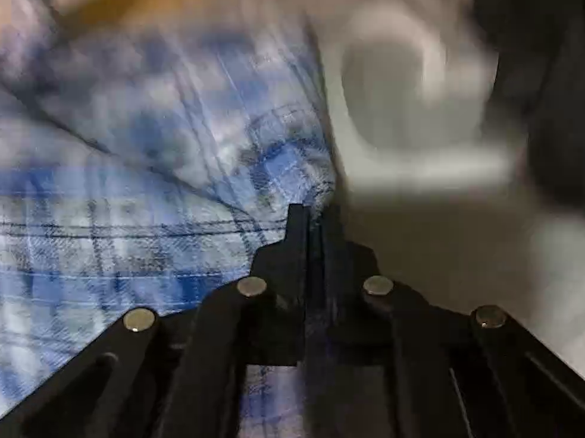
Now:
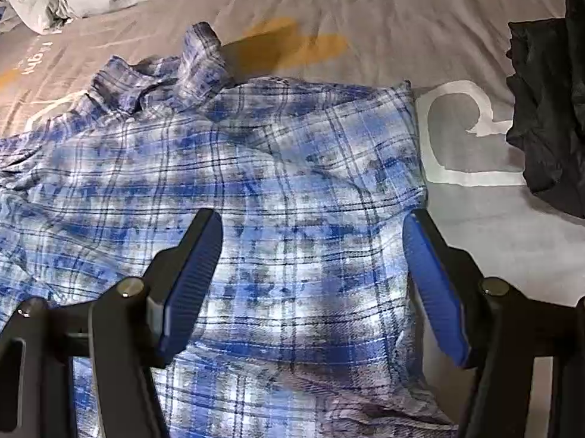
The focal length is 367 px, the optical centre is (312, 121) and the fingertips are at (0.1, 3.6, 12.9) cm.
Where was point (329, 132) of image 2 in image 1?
[178, 107]
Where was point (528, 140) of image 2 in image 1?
[538, 105]
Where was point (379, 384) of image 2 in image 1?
out of view
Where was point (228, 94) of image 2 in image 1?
[56, 65]
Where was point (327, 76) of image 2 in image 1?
[190, 21]
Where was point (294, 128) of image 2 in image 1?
[127, 105]
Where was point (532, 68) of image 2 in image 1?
out of view
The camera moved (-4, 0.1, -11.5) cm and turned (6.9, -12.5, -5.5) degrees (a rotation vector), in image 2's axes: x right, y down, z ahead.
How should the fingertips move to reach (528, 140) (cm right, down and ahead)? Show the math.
Match in image 1: (538, 105)
Lens distortion: significant, but it mostly cancels in the depth
Without the rotation = (538, 105) rotated by (-6.9, 12.5, 5.5) degrees = (668, 181)
Shift in x = 668 - 528 = 140 px
Pixels from centre = 668 - 312 = 356 px
Depth = (focal length × move right - pixels from centre × move ahead) / shift = (367 × (-4) - 356 × (-11.5)) / 140 = (-1468 - (-4094)) / 140 = 2626 / 140 = 18.8 cm
Right of the camera ≈ 12.7 cm
Down from the camera ≈ 1.1 cm
From the fingertips = (right, down, depth) - fingertips = (12.7, 1.1, 18.8) - (0.1, 3.6, 12.9) = (12.6, -2.5, 5.9) cm
Would closing now pinch that exact spot? no
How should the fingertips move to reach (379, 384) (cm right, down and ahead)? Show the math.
Match in image 1: out of view, so can't triangulate
Estimated depth ≈ 13.5 cm
Right of the camera ≈ 3.1 cm
Down from the camera ≈ 12.2 cm
From the fingertips = (right, down, depth) - fingertips = (3.1, 12.2, 13.5) - (0.1, 3.6, 12.9) = (3.0, 8.6, 0.6) cm
Would closing now pinch that exact spot? no
